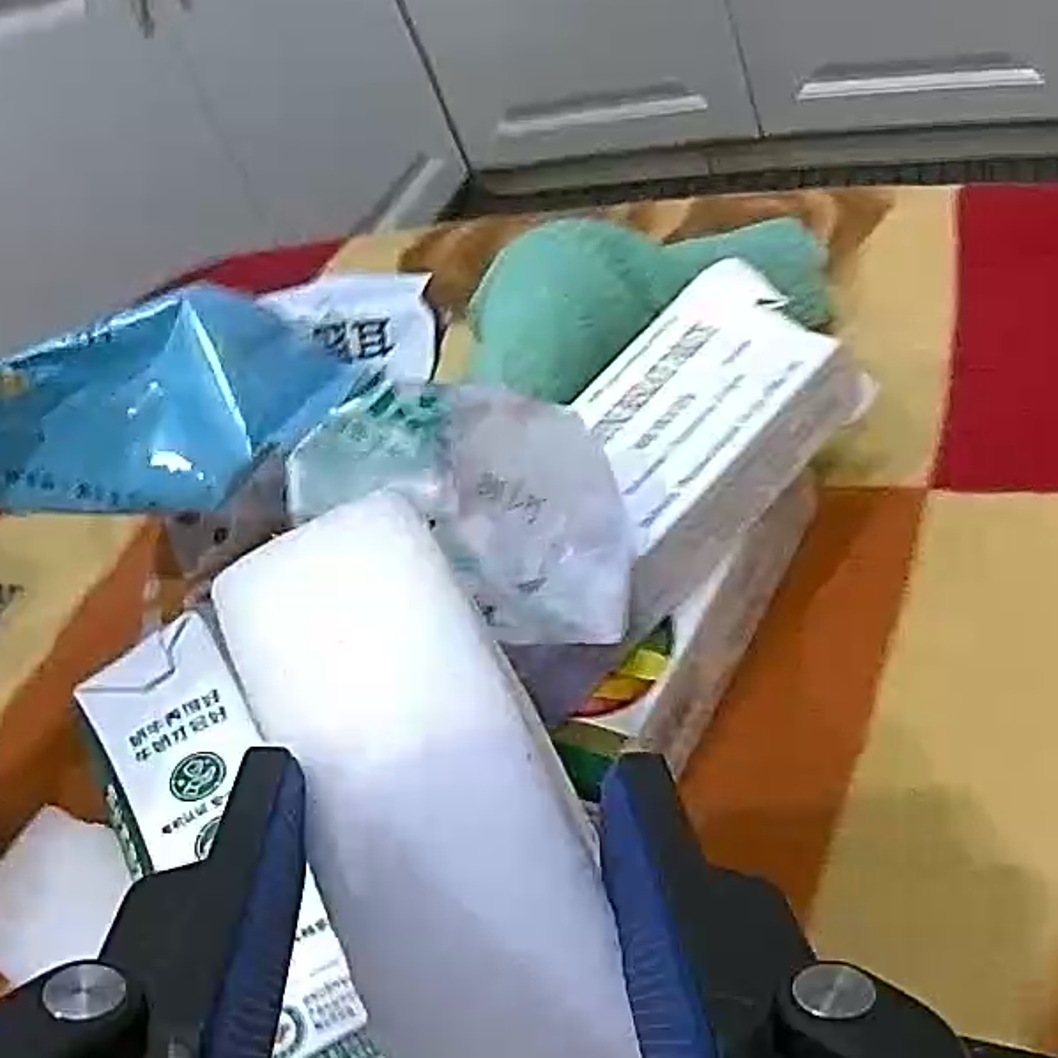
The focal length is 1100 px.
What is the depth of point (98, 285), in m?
1.009
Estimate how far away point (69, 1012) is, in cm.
7.4
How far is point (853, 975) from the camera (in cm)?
7.7
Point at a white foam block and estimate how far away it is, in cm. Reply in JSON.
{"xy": [446, 830], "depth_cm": 11.3}
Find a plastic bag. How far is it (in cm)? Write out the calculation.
Location: (515, 487)
Edge pixels: (338, 409), (629, 581)
Apparent size = sqrt((629 - 338)^2 + (581 - 409)^2) = 338 px
Real size ≈ 5.9 cm
Distance from the camera = focal length * real size / apparent size = 1100 * 5.9 / 338 = 19.2 cm
